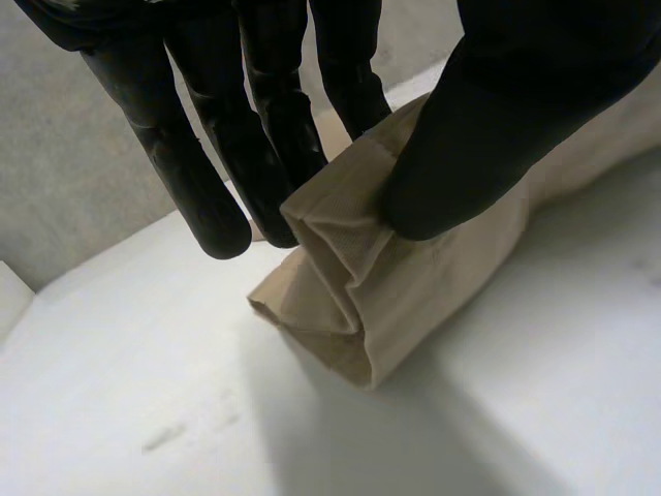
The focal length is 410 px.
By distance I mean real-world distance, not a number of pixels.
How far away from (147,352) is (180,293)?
86 mm

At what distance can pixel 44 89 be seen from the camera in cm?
62.6

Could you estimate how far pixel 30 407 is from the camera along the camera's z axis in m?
0.349

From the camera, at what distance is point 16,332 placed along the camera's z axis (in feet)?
1.849

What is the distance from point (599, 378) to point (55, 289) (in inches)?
29.57

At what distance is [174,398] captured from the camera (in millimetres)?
271

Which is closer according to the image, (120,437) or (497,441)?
(497,441)

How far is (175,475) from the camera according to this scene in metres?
0.215

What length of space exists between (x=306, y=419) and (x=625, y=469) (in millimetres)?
135

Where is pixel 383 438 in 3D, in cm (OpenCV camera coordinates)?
(2.4, 8.5, 18.2)

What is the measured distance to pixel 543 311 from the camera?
0.667 ft

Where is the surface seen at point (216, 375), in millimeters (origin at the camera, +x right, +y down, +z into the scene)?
(-77, 83, 271)

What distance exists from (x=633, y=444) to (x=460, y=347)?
7.8 cm

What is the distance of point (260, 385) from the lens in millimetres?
244

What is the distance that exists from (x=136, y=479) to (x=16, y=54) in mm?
672

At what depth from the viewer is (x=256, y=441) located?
8.29 inches

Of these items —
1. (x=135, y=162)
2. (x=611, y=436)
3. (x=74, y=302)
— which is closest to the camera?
(x=611, y=436)

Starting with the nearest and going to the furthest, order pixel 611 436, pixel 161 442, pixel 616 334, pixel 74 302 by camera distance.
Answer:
1. pixel 611 436
2. pixel 616 334
3. pixel 161 442
4. pixel 74 302

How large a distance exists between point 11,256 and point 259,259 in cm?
55.9

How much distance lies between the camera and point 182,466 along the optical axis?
218mm

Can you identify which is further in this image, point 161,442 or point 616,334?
point 161,442

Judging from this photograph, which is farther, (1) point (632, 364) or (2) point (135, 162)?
(2) point (135, 162)

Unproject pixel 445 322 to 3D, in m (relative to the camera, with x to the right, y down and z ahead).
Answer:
(0.063, 0.039, 0.222)
